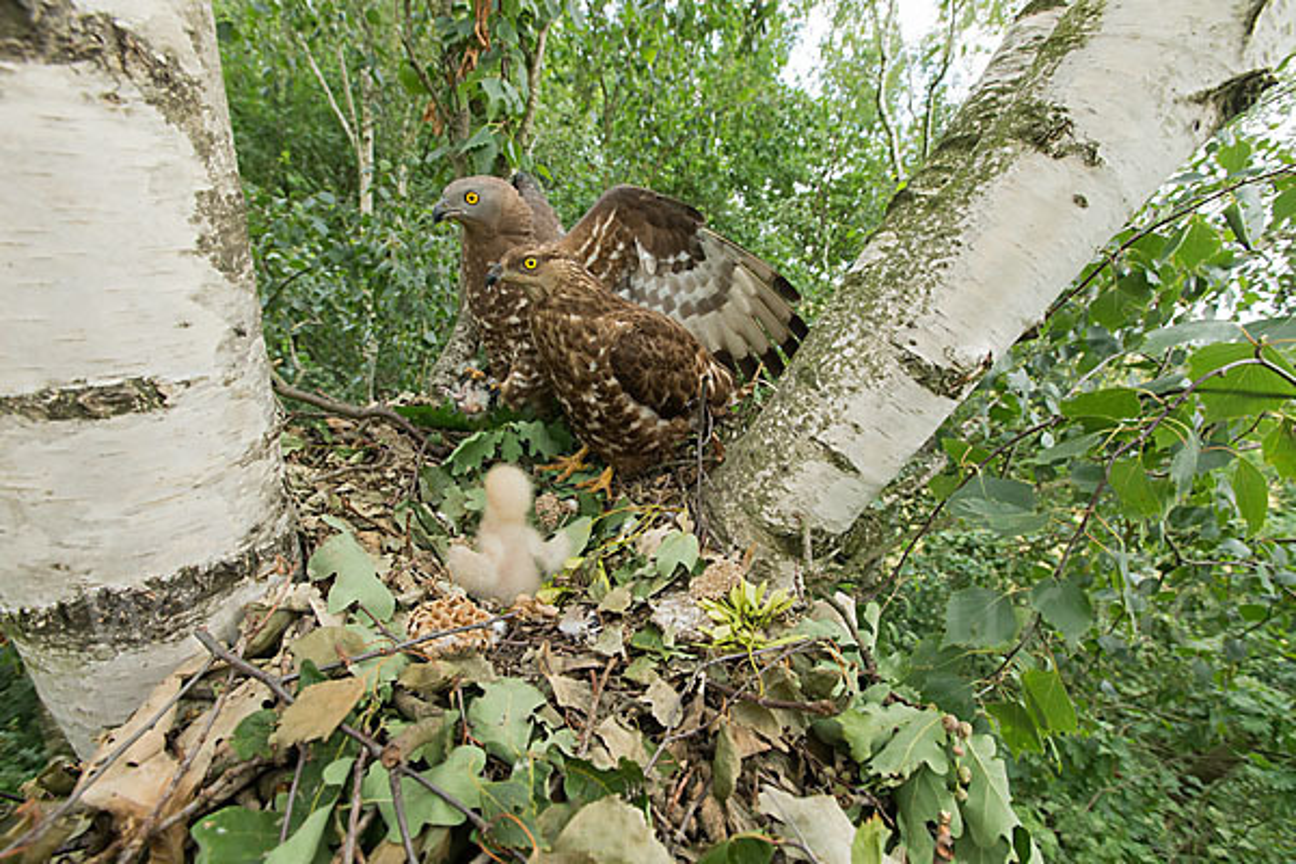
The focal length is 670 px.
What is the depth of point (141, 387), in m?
0.451
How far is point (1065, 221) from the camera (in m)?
0.559
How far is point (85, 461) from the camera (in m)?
0.443
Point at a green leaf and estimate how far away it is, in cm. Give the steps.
Position in the image: (424, 798)
Edges: (366, 802), (480, 776)
Apparent span = √((480 − 366)² + (802 − 776)²) = 117 px
Physical span ≈ 7.5 cm
Depth = focal length × physical span ÷ apparent span = 670 × 7.5 ÷ 117 = 42.9 cm
